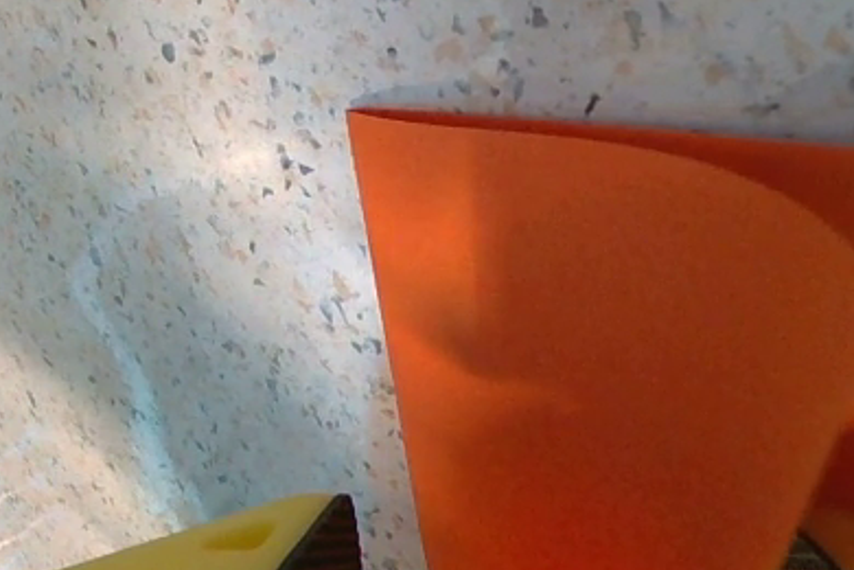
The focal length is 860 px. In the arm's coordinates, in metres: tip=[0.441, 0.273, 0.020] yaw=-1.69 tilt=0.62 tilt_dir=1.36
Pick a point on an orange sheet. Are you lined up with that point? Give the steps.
Orange sheet: pixel (642, 323)
Spot straight below the gripper: (595, 497)
Gap right in the picture ≈ 0.006 m
Gap up in the picture ≈ 0.025 m
Picture right, in the arm's axes = (cos(yaw), sin(yaw)) = (cos(-1.69), sin(-1.69)) = (-0.119, -0.993)
Picture up, in the arm's axes = (-sin(yaw), cos(yaw)) = (0.993, -0.119)
Move = gap right × picture right + gap up × picture up = 0.006 × (-0.119, -0.993) + 0.025 × (0.993, -0.119) = (0.024, -0.009) m
New position = tip + move = (0.441, 0.273) + (0.024, -0.009) = (0.465, 0.264) m
Length of the move = √(0.024² + (-0.009)²) = 0.026 m
Lined up (within 0.02 m)? 0.026 ≥ 0.02, so no
